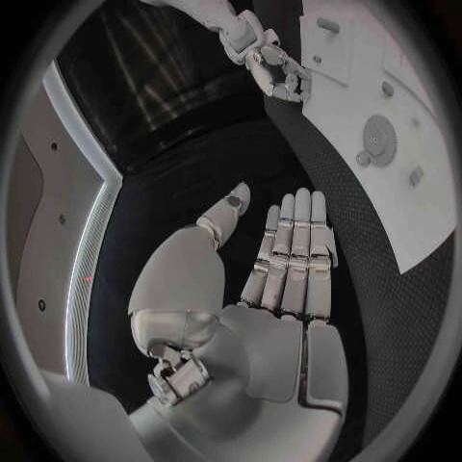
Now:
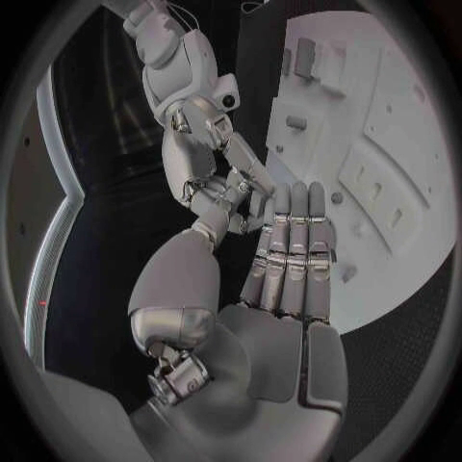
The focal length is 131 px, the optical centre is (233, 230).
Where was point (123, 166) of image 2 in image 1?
[153, 143]
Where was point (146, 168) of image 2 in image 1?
[176, 140]
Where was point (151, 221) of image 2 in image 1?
[187, 185]
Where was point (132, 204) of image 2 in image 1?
[166, 175]
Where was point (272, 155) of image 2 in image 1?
[309, 75]
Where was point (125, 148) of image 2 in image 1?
[153, 124]
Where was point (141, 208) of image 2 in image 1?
[176, 176]
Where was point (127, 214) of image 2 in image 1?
[162, 184]
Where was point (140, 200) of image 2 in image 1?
[173, 169]
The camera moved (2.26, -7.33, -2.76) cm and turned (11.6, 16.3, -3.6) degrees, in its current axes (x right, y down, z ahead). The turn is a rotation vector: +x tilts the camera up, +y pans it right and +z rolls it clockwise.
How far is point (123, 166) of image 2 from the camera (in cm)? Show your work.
In image 1: (153, 143)
Lens distortion: too large to triangulate
Depth ≈ 117.1 cm
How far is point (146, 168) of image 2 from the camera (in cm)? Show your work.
In image 1: (176, 140)
Lens distortion: too large to triangulate
Depth ≈ 129.7 cm
